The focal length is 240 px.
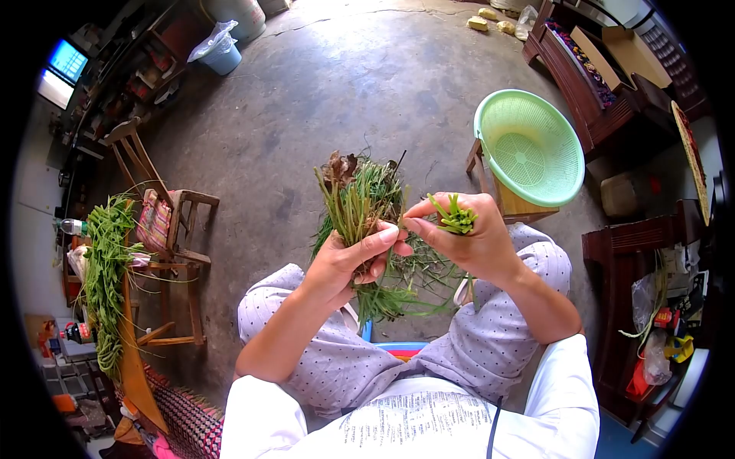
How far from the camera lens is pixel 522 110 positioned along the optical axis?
1.660ft

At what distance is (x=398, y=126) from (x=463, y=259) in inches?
33.24

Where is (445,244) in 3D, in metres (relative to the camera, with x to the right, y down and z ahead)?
(0.067, 0.013, 0.204)

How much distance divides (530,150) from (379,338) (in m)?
0.81

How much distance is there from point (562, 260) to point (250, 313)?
52.2cm

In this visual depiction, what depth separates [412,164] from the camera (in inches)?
34.50

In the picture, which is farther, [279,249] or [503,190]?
[279,249]

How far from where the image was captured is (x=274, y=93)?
103.7 centimetres

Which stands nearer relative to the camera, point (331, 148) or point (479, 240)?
point (479, 240)

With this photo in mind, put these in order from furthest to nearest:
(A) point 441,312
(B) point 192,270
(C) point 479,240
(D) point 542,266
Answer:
(B) point 192,270 → (A) point 441,312 → (D) point 542,266 → (C) point 479,240

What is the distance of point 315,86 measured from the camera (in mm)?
990

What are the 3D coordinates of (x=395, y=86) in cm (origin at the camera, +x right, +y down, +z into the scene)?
(11.3, -65.9, 93.7)

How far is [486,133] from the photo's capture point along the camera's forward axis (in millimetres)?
549

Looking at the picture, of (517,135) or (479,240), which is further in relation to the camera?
(517,135)

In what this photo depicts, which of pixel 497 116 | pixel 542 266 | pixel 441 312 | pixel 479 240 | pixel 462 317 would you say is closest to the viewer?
pixel 479 240

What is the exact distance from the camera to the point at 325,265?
22.8 cm

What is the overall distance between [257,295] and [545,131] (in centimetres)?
82.4

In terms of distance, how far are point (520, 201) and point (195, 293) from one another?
1.36 m

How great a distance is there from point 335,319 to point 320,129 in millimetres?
812

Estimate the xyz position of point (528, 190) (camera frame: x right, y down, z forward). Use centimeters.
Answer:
(41.9, -10.6, 51.7)

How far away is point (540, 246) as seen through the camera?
33.5 cm

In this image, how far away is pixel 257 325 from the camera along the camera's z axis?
0.32m

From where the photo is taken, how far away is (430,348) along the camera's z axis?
492mm
